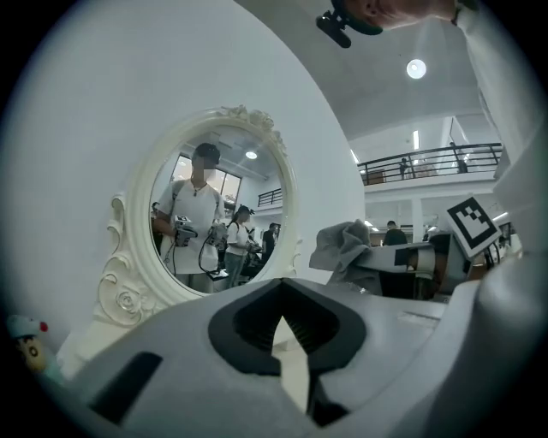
Check if the spot at pixel <342, 299> is closer to camera than the spot at pixel <282, 242>. True or false?
Answer: True.
Along the optical axis, what's the offset from the spot at pixel <187, 117> to the spot at pixel <314, 206>? Round it.
Answer: 37 centimeters.
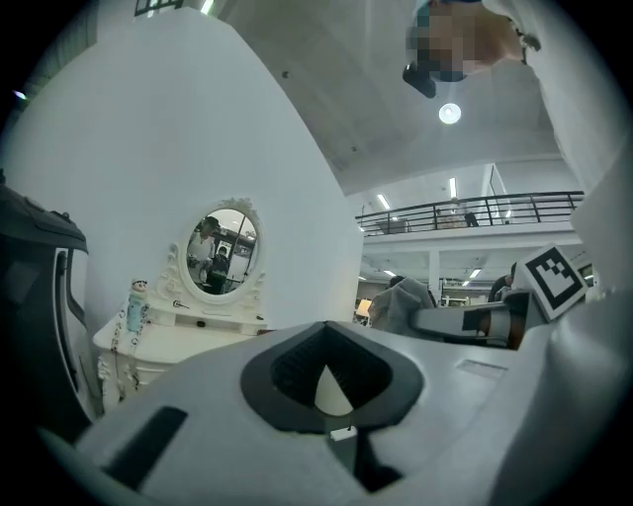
Check if the spot at pixel <442, 320> is closer to camera than the spot at pixel <228, 303>. True or false?
Answer: True.
